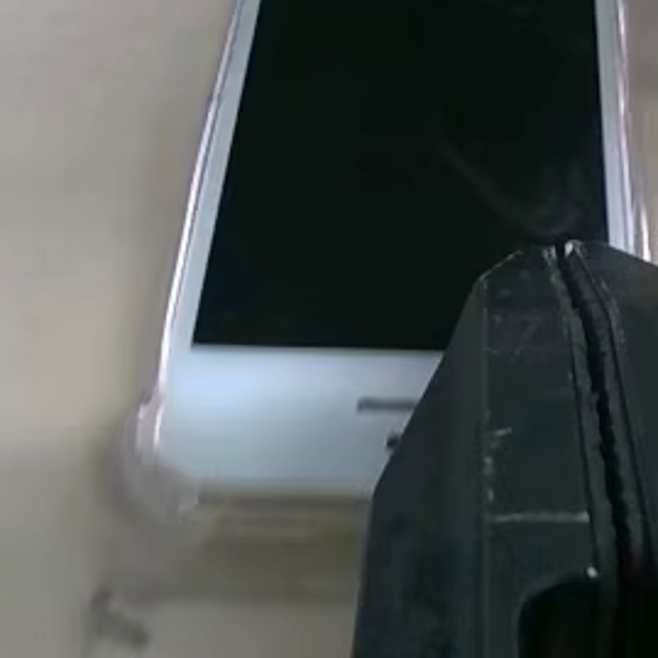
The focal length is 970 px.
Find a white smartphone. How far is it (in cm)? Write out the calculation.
Position in the image: (419, 118)
Edge pixels: (207, 130), (644, 235)
Size in the image = sqrt((644 - 207)^2 + (235 - 130)^2) = 449 px
True size: about 6.3 cm
Depth = focal length * true size / size in the image = 970 * 6.3 / 449 = 13.6 cm
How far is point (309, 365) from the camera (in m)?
0.11
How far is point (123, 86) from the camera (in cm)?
15.0
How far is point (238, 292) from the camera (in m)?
0.12
